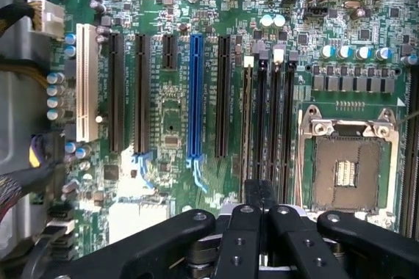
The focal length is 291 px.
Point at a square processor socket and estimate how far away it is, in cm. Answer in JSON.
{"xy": [345, 169], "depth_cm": 22.0}
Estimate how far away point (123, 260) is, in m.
0.077
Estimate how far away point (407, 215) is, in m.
0.221
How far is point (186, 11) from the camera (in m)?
0.216
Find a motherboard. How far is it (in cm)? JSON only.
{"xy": [170, 45], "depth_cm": 21.0}
